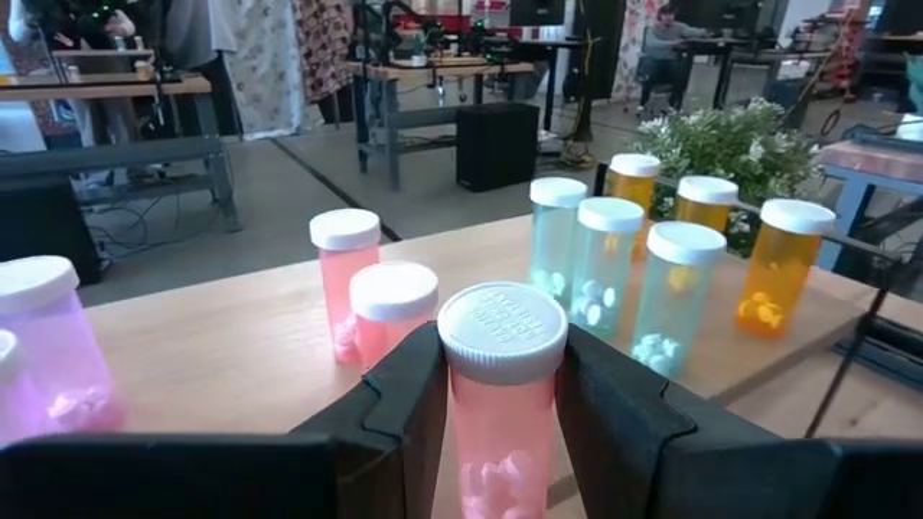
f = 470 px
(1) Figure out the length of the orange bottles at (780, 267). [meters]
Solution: 0.065 m.
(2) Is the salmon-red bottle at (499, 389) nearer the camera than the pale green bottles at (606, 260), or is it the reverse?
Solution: The salmon-red bottle.
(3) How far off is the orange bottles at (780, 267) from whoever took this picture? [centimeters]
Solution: 20.9 cm.
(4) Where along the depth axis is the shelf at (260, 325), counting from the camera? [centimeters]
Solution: 22.7 cm.
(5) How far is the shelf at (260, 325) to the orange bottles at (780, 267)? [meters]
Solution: 0.245 m.
